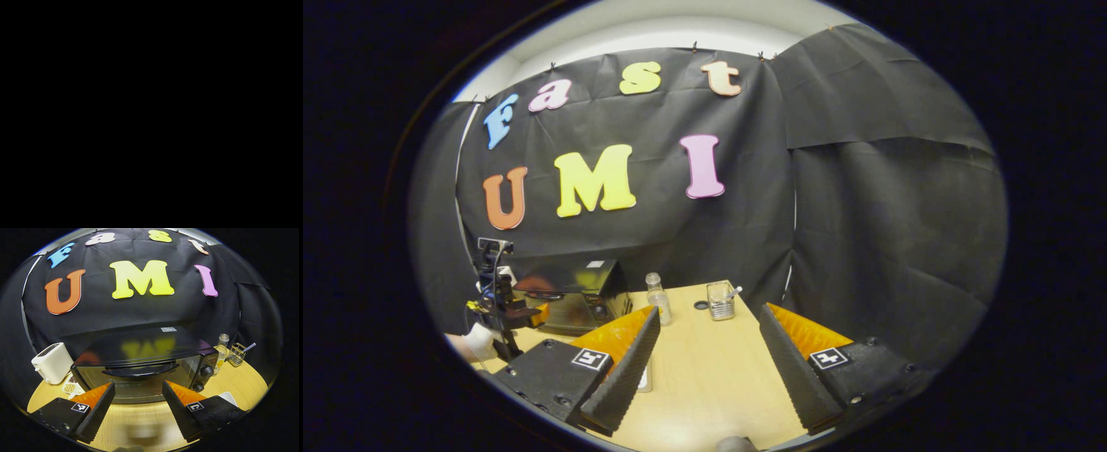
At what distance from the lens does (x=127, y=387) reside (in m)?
0.19

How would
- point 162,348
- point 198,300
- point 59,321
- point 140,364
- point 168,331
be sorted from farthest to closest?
point 198,300 → point 59,321 → point 168,331 → point 162,348 → point 140,364

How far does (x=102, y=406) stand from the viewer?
0.07m

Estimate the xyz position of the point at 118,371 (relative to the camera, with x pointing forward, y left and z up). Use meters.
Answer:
(0.155, 0.053, -0.060)

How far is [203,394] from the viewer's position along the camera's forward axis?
9.68 inches

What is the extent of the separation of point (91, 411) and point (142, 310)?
49.8 centimetres

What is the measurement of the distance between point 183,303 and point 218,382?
48.3 cm

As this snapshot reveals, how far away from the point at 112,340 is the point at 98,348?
5.5 centimetres

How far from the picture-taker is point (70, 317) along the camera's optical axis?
15.80 inches

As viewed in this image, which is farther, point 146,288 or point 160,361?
point 146,288

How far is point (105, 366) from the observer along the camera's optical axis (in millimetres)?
156

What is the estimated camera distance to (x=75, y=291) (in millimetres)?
358

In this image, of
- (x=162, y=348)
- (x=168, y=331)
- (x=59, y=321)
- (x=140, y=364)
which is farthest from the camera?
(x=59, y=321)

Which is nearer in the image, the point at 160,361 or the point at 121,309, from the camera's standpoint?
the point at 160,361

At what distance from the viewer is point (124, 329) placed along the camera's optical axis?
496mm

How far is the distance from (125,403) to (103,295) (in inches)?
20.68

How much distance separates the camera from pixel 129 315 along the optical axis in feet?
1.58

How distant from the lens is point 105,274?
374mm

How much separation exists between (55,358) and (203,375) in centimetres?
54.4

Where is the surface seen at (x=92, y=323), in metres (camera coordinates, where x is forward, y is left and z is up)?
(0.449, 0.290, 0.099)

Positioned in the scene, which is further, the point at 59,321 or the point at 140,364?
the point at 59,321

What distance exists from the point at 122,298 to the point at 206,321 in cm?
54.1

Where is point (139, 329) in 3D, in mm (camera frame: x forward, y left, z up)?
(516, 51, 64)
